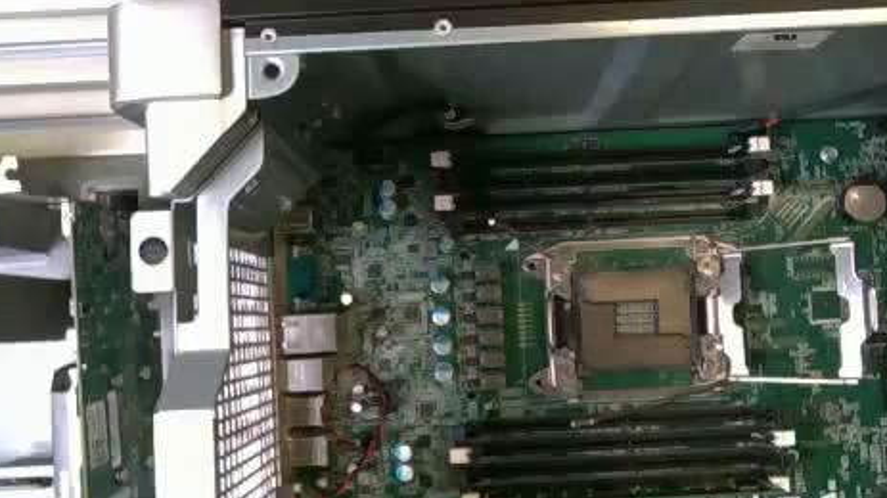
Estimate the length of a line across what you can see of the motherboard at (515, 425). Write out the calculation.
Real size: about 27.6 cm
Endpoints: (297, 433), (885, 414)
Size in pixels = sqrt((885 - 297)^2 + (433 - 414)^2) = 588 px
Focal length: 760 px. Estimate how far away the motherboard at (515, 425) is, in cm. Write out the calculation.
Distance = focal length * real size / size in pixels = 760 * 27.6 / 588 = 35.7 cm
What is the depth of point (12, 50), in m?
0.390
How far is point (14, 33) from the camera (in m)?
0.390
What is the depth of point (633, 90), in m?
0.300
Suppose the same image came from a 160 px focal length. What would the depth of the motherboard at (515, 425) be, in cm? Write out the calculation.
Distance = focal length * real size / size in pixels = 160 * 27.6 / 588 = 7.5 cm
